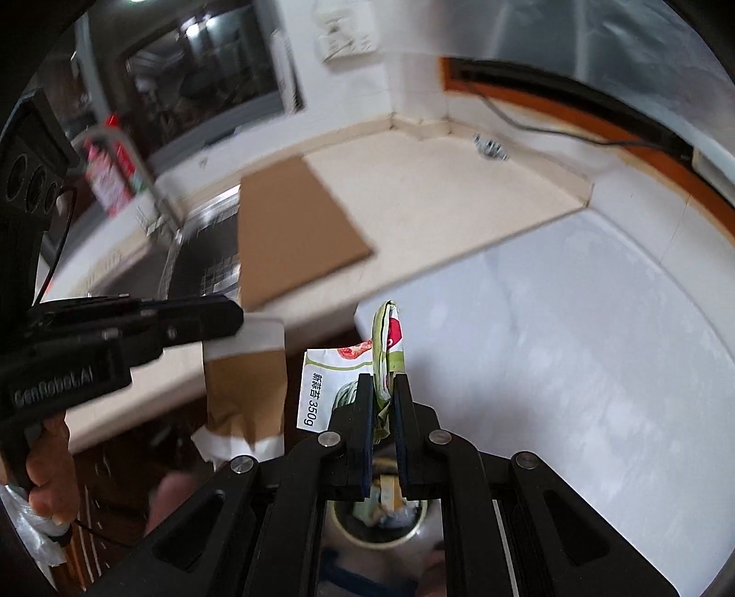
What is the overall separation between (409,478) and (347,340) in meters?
0.224

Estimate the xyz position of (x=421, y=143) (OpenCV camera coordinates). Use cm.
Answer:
(9.0, -37.2, 53.3)

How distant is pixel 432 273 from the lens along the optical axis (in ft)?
0.870

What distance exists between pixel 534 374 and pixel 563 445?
5.8 cm

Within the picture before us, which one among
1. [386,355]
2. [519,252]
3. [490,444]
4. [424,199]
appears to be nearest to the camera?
[386,355]

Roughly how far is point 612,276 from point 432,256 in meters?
0.204

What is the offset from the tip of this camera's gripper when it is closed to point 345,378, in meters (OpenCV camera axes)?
(-0.018, -0.006, 0.005)

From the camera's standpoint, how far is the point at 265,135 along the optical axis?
22.62 inches

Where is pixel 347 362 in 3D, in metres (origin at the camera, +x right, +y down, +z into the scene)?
(-0.016, 0.023, 0.137)

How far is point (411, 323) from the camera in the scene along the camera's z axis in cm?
23.1

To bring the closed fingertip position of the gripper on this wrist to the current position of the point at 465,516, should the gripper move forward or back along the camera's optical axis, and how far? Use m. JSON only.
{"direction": "back", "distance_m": 0.083}

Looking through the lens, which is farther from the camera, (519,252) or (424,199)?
(424,199)

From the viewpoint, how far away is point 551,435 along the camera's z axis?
0.153 metres

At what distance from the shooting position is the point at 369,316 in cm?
24.7

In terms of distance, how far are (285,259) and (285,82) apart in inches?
22.56

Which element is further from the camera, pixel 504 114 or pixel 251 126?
pixel 251 126

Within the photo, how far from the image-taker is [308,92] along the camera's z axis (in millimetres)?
533

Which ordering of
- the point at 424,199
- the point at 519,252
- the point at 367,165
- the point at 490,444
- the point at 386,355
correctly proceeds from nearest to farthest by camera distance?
the point at 386,355 < the point at 490,444 < the point at 519,252 < the point at 424,199 < the point at 367,165

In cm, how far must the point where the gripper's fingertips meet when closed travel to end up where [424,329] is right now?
10.5

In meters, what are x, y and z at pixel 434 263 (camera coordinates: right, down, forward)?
(0.054, -0.050, 0.272)

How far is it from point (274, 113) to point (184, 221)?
0.379m

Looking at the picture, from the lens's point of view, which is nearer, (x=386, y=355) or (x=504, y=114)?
(x=386, y=355)

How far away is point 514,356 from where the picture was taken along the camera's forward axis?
0.196 metres

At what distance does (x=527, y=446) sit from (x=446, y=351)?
9.4 cm

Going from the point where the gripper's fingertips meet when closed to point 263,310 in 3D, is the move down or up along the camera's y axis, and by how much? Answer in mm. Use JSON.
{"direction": "up", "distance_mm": 41}

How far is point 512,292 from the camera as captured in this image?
23.5 centimetres

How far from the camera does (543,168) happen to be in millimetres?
398
